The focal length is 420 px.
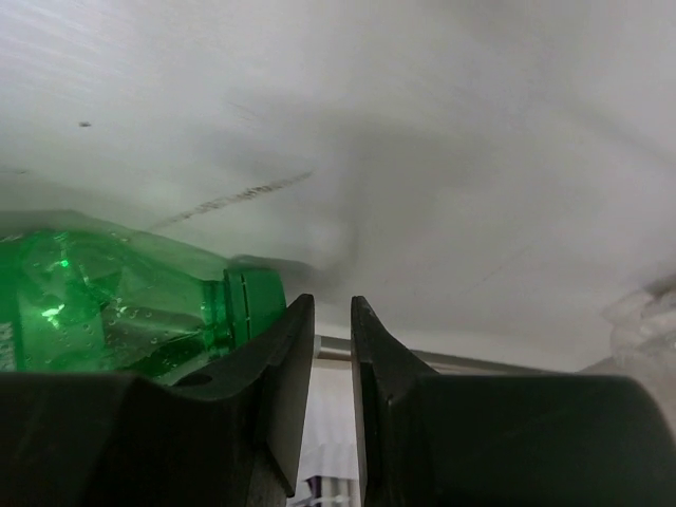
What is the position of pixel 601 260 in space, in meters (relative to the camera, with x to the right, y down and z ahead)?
(0.096, 0.004, 0.156)

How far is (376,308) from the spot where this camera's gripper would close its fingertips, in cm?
3.1

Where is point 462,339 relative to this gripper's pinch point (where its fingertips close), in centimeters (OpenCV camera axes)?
(6.3, 2.5, 5.6)

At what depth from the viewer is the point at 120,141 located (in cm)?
9.9

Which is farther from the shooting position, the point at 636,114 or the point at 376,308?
the point at 376,308

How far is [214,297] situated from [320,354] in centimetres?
7.2

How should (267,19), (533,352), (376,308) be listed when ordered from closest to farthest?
(267,19) → (376,308) → (533,352)

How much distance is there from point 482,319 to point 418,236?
0.074 meters

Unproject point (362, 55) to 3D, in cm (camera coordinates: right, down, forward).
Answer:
(0.3, -4.1, 8.7)

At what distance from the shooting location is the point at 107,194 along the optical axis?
4.45 inches

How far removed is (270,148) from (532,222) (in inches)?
3.43

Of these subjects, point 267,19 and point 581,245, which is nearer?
point 267,19

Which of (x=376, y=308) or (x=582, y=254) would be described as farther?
(x=376, y=308)

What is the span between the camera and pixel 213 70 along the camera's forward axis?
0.286ft

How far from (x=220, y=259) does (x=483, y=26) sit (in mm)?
102

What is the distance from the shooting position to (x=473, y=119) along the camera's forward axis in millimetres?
102

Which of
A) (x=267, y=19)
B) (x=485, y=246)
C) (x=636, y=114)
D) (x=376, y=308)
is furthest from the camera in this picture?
(x=376, y=308)

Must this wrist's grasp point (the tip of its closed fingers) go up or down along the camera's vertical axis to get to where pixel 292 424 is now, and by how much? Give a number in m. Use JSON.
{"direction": "down", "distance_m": 0.021}

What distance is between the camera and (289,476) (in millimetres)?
92

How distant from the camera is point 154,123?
9.6cm

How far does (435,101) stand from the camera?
0.097 m

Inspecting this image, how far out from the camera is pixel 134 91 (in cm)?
9.0

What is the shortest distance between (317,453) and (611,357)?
239 mm

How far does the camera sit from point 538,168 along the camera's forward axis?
116 millimetres

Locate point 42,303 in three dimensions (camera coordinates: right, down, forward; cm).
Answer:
(-7.8, 1.4, 10.6)

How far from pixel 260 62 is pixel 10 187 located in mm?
78

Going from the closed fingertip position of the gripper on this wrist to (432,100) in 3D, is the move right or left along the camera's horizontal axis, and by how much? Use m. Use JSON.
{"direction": "right", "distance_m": 0.026}
